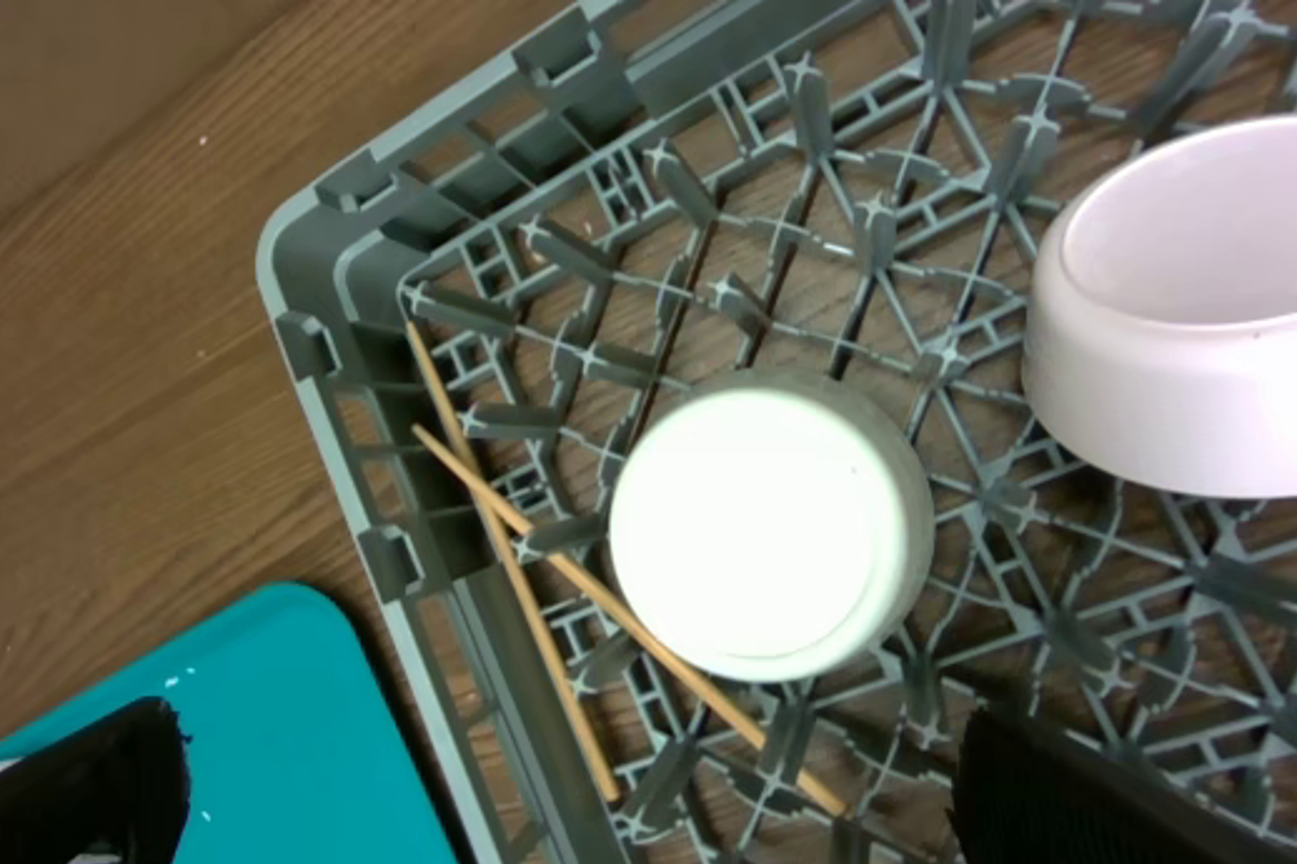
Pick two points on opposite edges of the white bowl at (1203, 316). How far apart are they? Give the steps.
Actual size ≈ 10.1 cm
Opposite edges: (1200, 133), (1200, 494)
Size in pixels = 494 − 133 = 361 px
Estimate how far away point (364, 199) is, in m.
0.339
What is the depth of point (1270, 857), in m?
0.061
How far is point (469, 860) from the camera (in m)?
0.411
